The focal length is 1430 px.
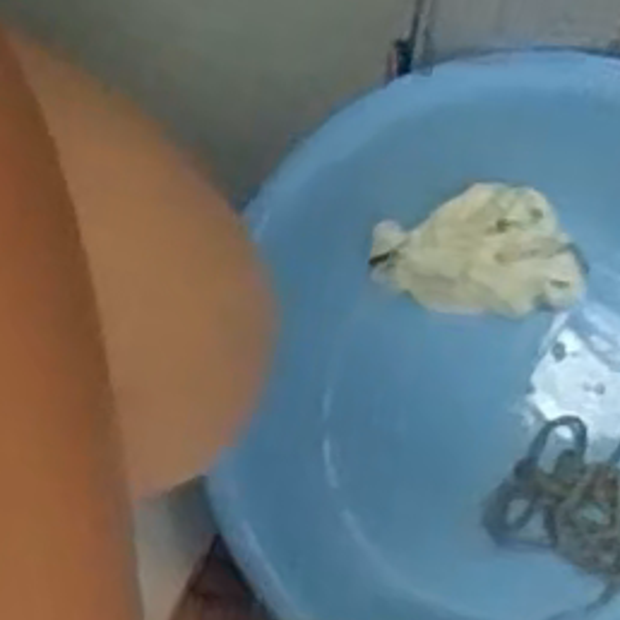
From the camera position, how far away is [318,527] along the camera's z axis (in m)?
0.75

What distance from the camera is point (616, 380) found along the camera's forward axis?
773 millimetres

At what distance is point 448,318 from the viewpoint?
0.77 m

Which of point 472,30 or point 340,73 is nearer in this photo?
point 472,30

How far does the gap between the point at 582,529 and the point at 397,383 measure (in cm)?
12.4

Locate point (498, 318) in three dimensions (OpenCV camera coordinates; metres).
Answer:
(0.101, 0.005, 0.772)

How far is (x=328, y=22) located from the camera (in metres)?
0.83

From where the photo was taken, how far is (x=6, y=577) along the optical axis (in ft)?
0.91

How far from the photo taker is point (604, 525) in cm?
74.6

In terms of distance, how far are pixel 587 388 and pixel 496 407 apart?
0.05 metres

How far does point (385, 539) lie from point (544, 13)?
0.28m

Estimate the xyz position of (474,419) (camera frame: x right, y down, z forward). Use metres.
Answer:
(0.089, 0.059, 0.775)

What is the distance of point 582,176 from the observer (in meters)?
0.74

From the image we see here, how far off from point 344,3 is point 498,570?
33.0 cm

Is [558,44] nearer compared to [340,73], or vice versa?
[558,44]

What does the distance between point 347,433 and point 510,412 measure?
9.1 cm

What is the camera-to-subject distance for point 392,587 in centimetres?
74.3

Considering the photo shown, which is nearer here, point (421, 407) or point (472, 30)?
point (472, 30)

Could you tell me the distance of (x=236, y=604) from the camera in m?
0.70

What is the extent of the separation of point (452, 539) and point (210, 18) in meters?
0.33

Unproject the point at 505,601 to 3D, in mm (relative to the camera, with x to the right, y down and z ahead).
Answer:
(102, 152, 738)
